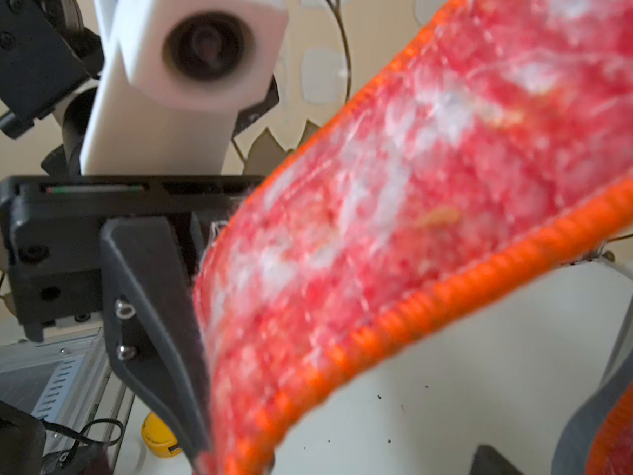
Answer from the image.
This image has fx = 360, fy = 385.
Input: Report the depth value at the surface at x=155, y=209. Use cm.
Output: 12.8 cm.
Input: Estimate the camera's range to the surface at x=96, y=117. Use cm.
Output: 11.5 cm.
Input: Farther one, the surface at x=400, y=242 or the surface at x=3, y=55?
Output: The surface at x=3, y=55.
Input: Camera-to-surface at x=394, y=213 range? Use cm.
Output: 6.8 cm.
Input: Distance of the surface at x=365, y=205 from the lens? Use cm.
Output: 7.2 cm.
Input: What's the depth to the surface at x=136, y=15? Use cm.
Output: 8.4 cm.
